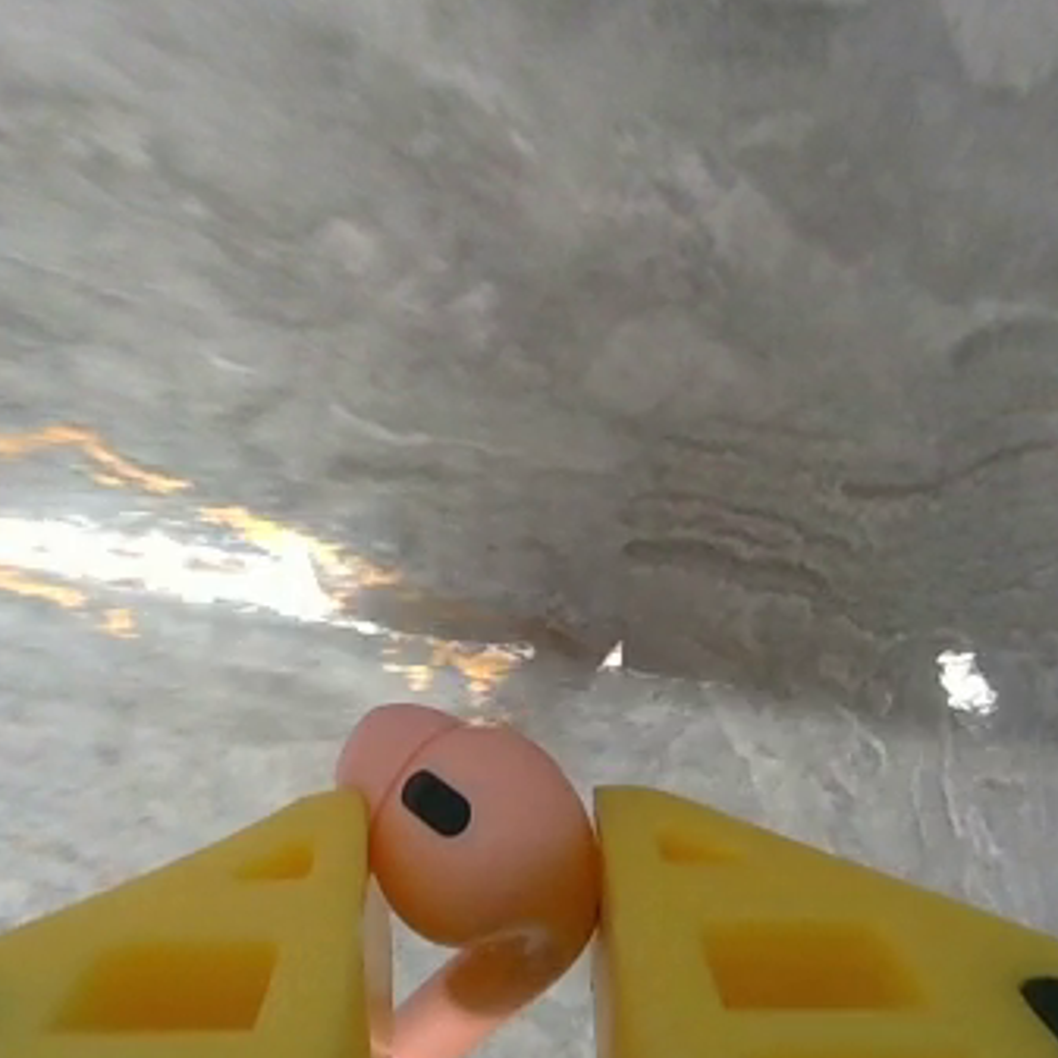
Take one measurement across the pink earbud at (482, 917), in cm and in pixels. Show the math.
Actual size ~ 2.6 cm
Edge pixels: (454, 718), (498, 1025)
Size in the image = sqrt((498 - 454)**2 + (1025 - 718)**2) = 310 px
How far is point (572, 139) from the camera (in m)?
0.097
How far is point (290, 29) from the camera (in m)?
0.098
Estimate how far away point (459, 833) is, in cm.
8.7
